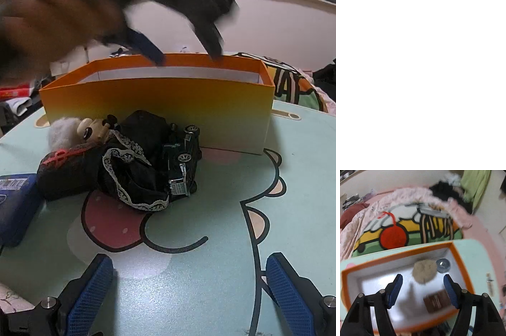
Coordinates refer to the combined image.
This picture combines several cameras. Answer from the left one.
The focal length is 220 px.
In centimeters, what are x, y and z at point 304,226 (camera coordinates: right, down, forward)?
(9.9, 4.0, 13.4)

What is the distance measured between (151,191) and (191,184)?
32mm

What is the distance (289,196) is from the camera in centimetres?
16.1

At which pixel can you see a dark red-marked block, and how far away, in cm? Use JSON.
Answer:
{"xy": [66, 172], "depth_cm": 16.0}

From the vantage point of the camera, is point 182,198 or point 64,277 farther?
point 182,198

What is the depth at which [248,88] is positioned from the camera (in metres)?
0.16

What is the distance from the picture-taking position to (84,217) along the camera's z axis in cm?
15.6

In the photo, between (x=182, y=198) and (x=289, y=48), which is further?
(x=289, y=48)

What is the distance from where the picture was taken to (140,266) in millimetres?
124

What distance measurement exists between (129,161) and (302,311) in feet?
0.44

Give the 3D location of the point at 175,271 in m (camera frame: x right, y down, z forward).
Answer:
(0.004, 0.061, 0.120)

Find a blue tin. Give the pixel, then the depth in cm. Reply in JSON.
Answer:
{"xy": [4, 208], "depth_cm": 13.9}

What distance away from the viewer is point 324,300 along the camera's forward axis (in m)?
0.06

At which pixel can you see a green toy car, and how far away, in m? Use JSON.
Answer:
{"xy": [183, 161], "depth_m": 0.158}

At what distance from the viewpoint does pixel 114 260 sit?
0.13 m

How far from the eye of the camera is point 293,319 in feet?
0.20

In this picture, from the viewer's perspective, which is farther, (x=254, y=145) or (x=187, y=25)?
(x=187, y=25)

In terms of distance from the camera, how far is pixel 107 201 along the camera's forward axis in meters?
0.17

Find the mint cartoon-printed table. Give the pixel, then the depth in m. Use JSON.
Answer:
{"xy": [314, 221], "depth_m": 0.135}

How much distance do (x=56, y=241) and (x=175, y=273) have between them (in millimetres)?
89

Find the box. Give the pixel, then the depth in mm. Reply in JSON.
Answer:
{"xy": [156, 97], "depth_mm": 187}
